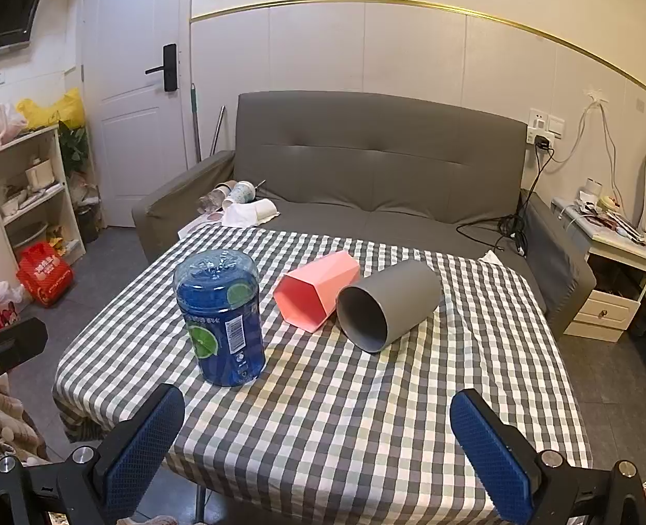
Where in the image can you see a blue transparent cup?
[222, 318]

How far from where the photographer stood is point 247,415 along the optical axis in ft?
0.790

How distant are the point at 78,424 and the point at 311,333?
299 millimetres

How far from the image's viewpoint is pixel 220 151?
51.45 inches

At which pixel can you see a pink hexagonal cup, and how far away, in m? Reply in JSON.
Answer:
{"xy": [317, 290], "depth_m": 0.308}

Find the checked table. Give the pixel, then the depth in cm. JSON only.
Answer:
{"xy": [371, 404], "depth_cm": 25.1}

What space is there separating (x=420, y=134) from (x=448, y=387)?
1018 mm

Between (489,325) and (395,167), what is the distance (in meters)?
0.891

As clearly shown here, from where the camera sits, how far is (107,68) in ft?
4.121

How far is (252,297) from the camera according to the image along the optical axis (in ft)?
0.795

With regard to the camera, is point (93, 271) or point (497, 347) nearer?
point (497, 347)

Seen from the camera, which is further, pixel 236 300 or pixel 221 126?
pixel 221 126

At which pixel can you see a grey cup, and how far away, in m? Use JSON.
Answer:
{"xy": [387, 305], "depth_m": 0.281}

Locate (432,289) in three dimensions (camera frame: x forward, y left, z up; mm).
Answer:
(320, -115, -26)

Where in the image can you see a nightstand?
(615, 264)

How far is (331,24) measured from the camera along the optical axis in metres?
1.013

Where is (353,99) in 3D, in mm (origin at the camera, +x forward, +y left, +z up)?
(1089, -116, 613)

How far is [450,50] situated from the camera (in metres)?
0.957

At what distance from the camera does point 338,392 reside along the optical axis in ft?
0.878

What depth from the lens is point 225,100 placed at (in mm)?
1266

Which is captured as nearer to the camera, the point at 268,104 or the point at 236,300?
the point at 236,300

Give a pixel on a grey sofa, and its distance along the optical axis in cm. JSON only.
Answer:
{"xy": [371, 165], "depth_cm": 114.9}

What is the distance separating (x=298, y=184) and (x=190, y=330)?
1.058m
